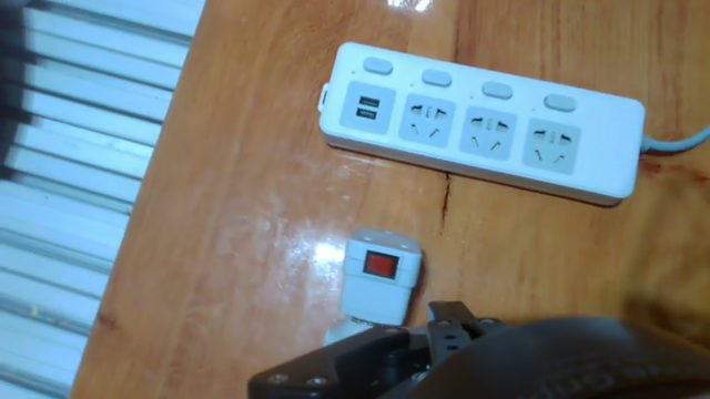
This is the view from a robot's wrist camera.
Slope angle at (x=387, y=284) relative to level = 27°
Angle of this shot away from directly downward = 12°
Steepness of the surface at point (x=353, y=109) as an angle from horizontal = 2°
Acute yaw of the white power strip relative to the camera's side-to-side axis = 14°
